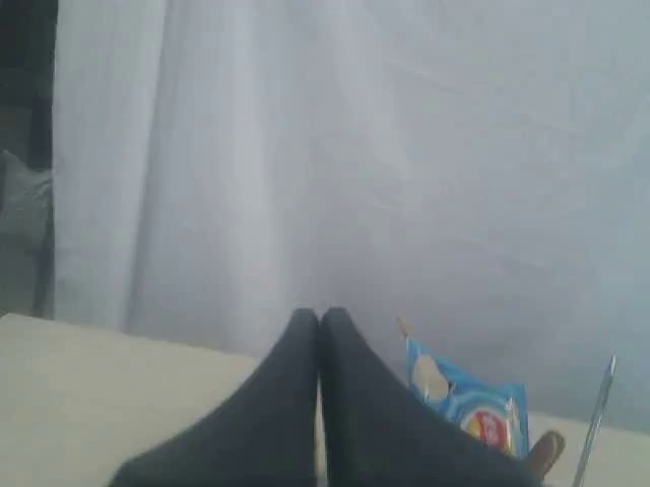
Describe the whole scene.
Dark gripper fingers reach up from the bottom of the view over a pale tabletop. To their right are a blue snack-style packet, a brown rounded object and a thin metallic rod. A white curtain or sheet hangs behind the table, with a darker area visible at the far left.
I need to know: is the bag near 467,406 nearer the camera than the pale curtain near 355,151 is? (Y/N)
Y
Depth of the spot at pixel 230,91 from the viewer?
about 823 mm
Guess how far the spot at pixel 114,177 is from the lens.
about 830 mm
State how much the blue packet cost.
Can't tell its price from the photo
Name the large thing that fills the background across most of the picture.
A white curtain or sheet
depth of the spot at pixel 165,72 relative to the spot at pixel 53,337, how much more
about 152 mm
